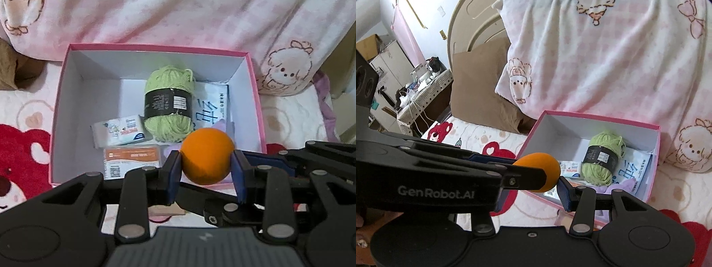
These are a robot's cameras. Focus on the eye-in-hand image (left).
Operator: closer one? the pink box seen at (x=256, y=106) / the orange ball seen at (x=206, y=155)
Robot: the orange ball
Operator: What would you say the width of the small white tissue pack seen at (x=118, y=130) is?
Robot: 1.8 inches
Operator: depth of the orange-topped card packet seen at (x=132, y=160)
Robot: 14.2 inches
